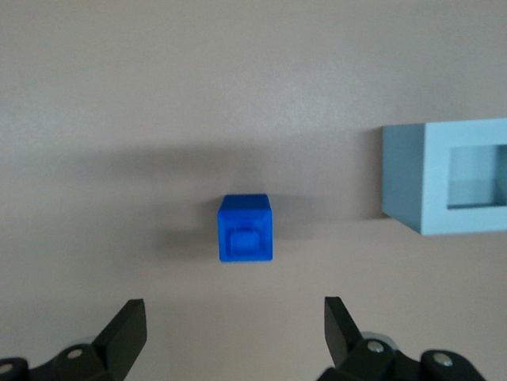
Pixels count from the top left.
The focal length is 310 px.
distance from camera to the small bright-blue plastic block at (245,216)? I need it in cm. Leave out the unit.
24.8
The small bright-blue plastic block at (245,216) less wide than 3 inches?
Yes.
